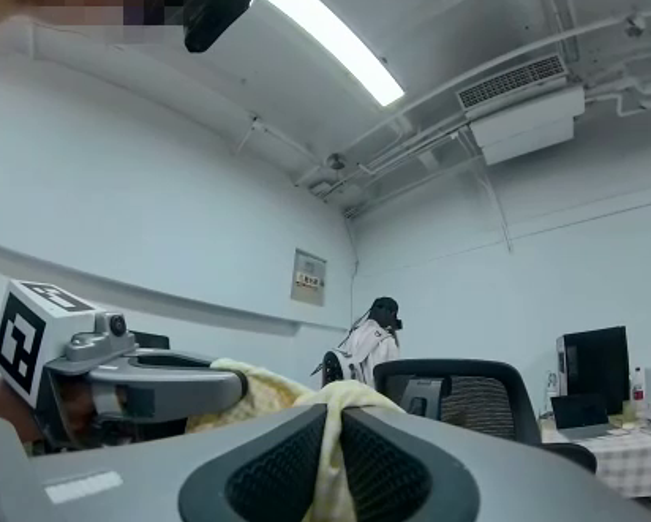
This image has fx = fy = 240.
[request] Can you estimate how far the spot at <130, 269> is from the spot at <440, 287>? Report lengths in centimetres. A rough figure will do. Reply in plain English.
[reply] Measured point to point, the spot at <440, 287> and the spot at <130, 269> are 270 centimetres apart.
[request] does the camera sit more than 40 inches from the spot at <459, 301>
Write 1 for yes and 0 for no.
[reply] 1
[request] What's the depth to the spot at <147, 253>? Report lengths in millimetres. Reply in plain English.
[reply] The z-distance from the camera to the spot at <147, 253> is 1632 millimetres.
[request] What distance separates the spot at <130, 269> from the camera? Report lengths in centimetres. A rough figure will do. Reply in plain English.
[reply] The range from the camera to the spot at <130, 269> is 152 centimetres.
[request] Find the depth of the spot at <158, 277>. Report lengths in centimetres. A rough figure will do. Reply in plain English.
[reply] The range from the camera to the spot at <158, 277> is 165 centimetres.
